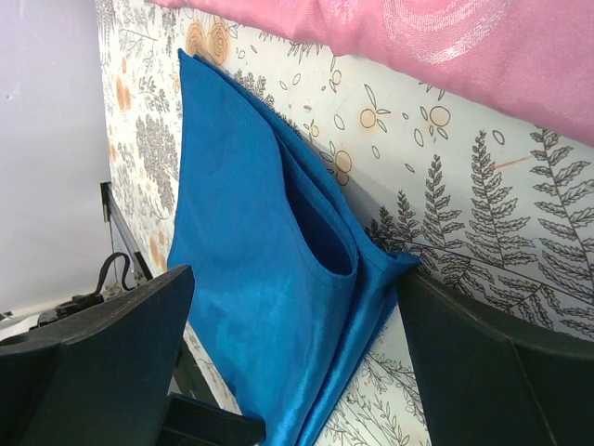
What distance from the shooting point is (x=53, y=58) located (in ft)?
1.831

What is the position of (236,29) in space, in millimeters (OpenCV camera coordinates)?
(-38, -122, 224)

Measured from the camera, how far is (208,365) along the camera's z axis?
1.303 feet

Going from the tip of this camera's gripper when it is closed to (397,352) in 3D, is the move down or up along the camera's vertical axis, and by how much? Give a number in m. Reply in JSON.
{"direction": "down", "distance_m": 0.038}

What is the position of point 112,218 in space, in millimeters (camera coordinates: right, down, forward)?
(-381, -17, 749)

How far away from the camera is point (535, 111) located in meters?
0.097

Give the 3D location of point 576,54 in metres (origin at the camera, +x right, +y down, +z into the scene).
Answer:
(0.069, -0.042, 0.089)

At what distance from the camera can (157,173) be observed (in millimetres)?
416

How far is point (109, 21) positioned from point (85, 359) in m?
0.537

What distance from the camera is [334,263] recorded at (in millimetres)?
176

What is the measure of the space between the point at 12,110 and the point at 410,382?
69.3 cm

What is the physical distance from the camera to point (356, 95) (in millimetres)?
155

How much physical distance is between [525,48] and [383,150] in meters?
0.061

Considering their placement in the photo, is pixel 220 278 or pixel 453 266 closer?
pixel 453 266

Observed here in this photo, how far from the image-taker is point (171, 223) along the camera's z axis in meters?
0.408

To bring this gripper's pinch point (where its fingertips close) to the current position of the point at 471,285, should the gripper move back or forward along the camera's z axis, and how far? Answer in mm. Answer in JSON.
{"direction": "back", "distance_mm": 20}

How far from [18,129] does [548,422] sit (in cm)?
75.0

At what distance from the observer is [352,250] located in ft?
0.506

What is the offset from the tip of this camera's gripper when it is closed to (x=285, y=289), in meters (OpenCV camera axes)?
(-0.006, 0.020, 0.078)

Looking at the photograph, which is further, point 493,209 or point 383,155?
point 383,155

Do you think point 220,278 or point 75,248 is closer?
point 220,278

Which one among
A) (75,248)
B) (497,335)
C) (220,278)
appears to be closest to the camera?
(497,335)

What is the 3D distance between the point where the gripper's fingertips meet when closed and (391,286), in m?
0.041

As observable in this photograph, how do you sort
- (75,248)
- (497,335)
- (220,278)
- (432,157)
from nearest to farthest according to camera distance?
(497,335)
(432,157)
(220,278)
(75,248)

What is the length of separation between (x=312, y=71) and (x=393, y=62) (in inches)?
2.33

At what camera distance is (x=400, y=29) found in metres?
0.118

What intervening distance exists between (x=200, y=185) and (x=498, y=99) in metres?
0.242
